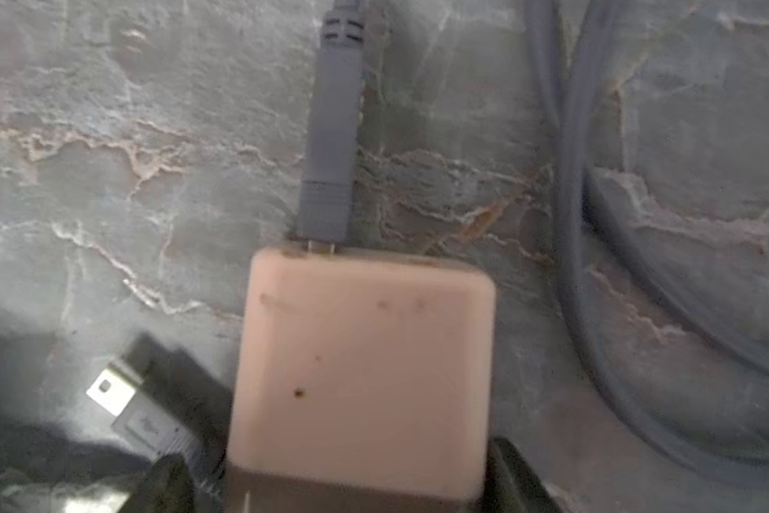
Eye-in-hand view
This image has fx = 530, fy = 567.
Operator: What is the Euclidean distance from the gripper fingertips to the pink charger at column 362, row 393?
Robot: The gap is 0.8 inches.
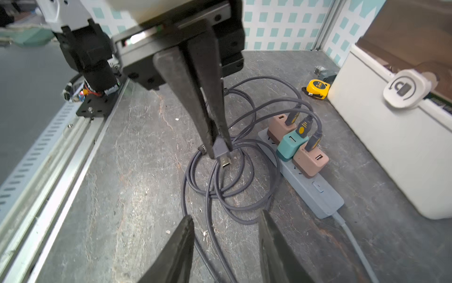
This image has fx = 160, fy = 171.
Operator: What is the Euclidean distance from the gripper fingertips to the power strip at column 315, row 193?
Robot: The gap is 8.7 inches.
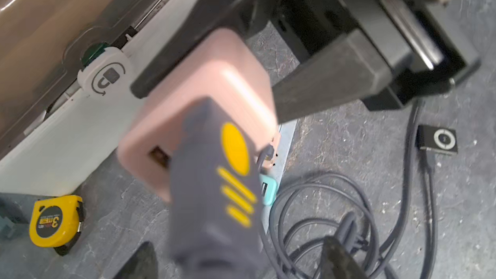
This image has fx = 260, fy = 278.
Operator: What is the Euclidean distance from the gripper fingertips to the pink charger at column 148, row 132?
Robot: The gap is 2.2 inches.
